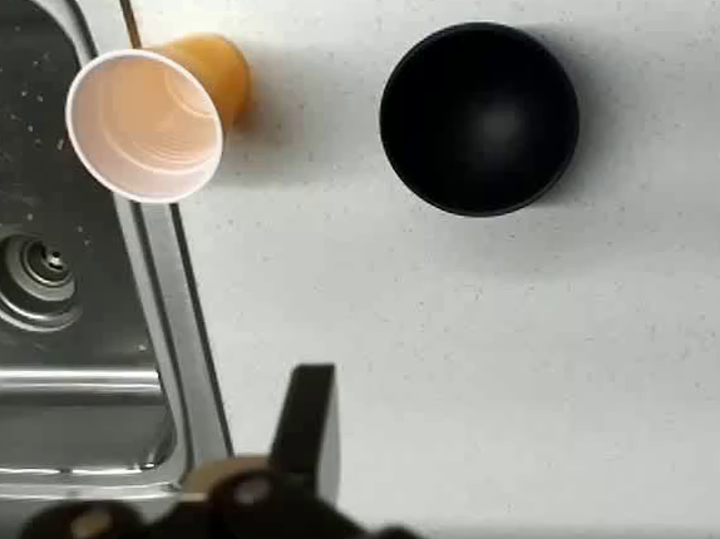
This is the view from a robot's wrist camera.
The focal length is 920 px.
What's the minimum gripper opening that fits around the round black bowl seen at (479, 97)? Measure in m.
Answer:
That'd be about 0.117 m.
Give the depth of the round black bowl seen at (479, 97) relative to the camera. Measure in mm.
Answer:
That's 598 mm.
